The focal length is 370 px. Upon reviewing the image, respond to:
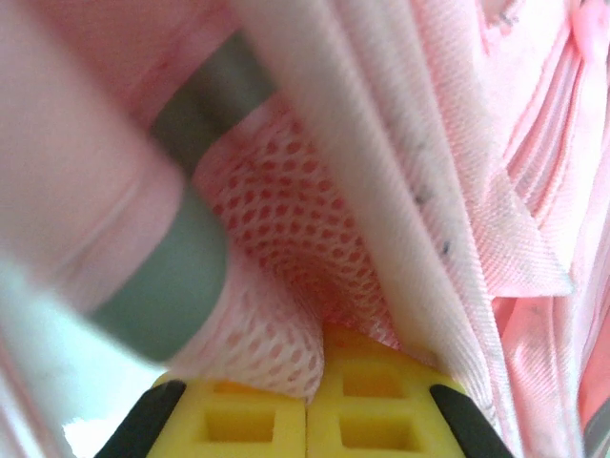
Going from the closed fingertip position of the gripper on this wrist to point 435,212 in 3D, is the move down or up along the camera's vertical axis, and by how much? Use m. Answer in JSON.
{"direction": "up", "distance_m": 0.033}

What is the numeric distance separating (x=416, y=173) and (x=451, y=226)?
1.2cm

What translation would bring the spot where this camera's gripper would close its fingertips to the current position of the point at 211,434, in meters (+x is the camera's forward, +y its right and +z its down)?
(-0.036, -0.016, 0.003)

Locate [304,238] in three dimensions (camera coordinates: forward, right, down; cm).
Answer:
(7.2, 0.0, 0.2)

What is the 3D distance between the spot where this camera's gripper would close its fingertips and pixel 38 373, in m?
0.084

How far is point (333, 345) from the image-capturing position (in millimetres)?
76

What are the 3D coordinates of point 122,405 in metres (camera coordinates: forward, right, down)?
(0.126, -0.062, 0.061)

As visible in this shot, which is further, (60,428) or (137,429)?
(60,428)

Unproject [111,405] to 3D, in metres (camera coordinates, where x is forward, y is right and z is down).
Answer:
(0.125, -0.065, 0.060)

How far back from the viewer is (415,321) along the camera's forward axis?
0.071 m

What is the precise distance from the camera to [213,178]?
6.9 cm

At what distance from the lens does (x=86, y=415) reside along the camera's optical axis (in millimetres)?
121

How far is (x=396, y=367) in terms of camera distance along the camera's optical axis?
0.069 metres

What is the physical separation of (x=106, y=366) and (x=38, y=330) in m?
0.024

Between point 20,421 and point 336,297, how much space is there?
0.107m

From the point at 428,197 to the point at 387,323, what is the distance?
0.095 ft

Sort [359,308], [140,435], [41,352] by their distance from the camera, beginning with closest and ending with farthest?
[140,435]
[359,308]
[41,352]

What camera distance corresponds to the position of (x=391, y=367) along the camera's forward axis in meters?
0.069

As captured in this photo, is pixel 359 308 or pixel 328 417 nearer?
pixel 328 417

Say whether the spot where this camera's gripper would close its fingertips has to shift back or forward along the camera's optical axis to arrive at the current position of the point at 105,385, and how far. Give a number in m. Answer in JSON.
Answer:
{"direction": "forward", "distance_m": 0.027}

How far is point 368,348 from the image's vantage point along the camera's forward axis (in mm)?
77

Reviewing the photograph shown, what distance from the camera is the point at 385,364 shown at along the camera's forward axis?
0.230 feet

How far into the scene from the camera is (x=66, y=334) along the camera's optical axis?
4.43 inches

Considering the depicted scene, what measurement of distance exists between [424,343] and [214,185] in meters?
0.050

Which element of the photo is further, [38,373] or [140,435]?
[38,373]

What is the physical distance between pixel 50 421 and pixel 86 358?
0.022 m

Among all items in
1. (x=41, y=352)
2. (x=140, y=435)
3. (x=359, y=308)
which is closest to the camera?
(x=140, y=435)
